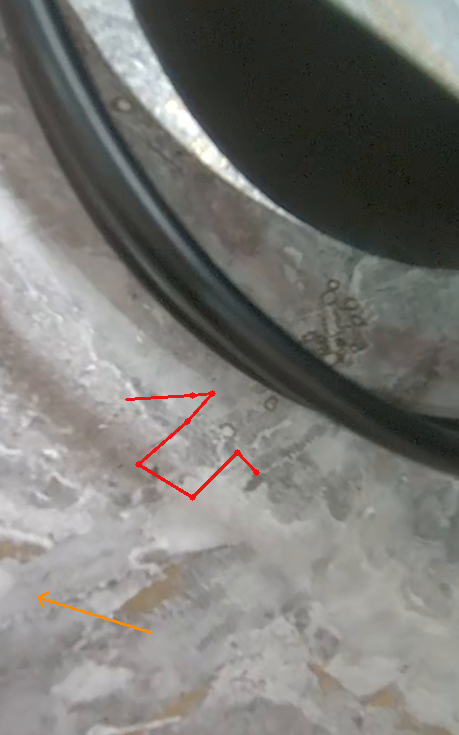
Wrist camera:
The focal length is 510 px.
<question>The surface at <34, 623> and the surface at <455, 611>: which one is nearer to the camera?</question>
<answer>the surface at <34, 623></answer>
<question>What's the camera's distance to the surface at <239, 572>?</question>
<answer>around 9.5 centimeters</answer>
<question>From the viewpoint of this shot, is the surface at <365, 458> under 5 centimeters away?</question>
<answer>no</answer>
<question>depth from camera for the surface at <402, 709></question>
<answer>around 10.1 centimeters</answer>
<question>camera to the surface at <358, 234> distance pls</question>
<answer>around 10.2 centimeters</answer>
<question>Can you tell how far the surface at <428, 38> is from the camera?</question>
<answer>around 11.5 centimeters</answer>
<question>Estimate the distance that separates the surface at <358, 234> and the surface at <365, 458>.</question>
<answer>around 4.4 centimeters</answer>
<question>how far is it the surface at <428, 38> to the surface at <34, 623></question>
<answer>around 14.0 centimeters</answer>
